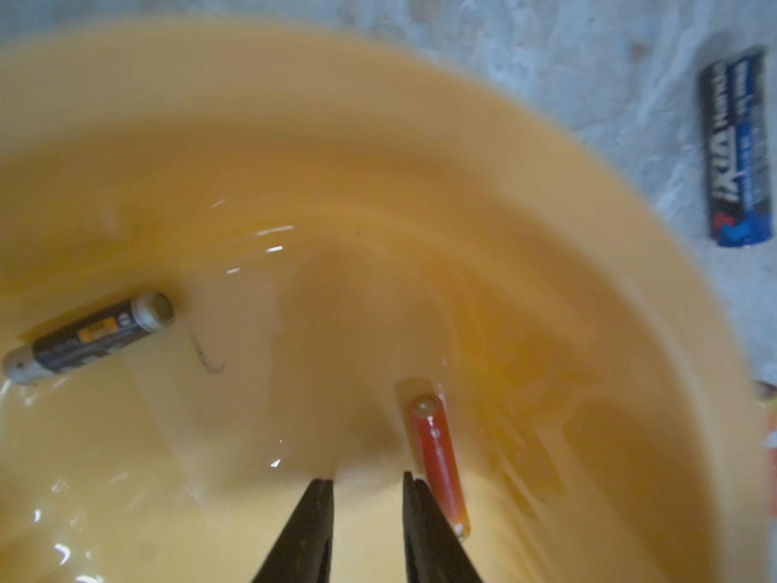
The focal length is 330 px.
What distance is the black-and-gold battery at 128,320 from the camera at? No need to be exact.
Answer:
Approximately 73 millimetres
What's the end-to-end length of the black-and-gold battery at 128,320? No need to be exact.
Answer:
Approximately 45 millimetres
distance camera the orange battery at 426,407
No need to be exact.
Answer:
Approximately 86 millimetres
